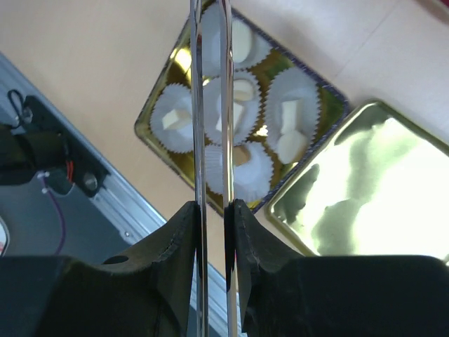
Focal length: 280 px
the paper cup near [177, 96] forward distance from tips along the gripper's pointing direction: 0.183 m.
the tweezers fingertip range: 0.035 m.
lateral move to align with the paper cup near [177, 96]: 0.049 m to the left.
